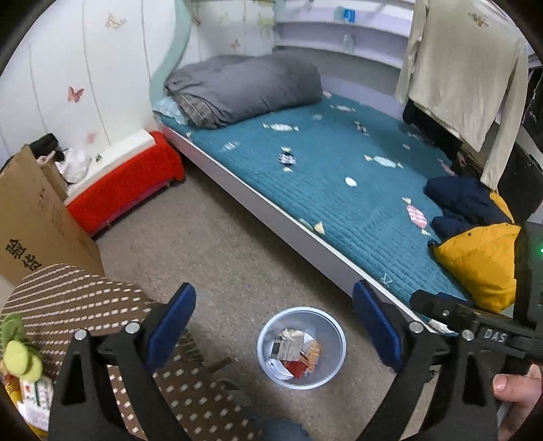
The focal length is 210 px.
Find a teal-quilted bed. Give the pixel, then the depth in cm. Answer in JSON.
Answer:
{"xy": [339, 176], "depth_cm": 67.9}

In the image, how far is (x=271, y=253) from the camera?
98.7cm

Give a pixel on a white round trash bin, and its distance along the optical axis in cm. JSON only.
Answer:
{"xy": [329, 373], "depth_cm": 46.4}

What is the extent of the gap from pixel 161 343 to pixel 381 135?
1176mm

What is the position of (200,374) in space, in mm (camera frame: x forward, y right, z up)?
(116, -52, -107)

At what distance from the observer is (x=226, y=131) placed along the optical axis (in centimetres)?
90.4

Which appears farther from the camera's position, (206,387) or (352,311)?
(352,311)

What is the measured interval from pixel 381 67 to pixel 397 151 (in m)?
0.73

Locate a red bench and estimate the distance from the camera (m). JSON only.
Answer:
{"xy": [125, 183], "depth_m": 0.982}

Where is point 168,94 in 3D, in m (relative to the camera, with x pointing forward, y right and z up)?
(1.076, -0.713, 0.894)

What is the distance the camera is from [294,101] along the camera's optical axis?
107.0 cm

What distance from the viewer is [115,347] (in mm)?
51

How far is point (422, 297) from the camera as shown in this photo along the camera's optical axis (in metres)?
0.13

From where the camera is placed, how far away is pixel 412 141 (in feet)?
2.99

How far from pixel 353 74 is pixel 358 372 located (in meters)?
1.79

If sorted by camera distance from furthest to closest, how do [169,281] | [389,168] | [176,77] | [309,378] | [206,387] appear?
[176,77] > [169,281] > [389,168] > [309,378] > [206,387]

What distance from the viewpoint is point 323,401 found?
0.58 metres

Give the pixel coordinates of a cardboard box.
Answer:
[30, 217]

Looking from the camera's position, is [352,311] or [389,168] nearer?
[389,168]

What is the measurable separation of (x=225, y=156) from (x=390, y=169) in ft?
2.18

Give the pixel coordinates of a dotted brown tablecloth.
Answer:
[68,305]

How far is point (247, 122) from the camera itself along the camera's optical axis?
964 mm
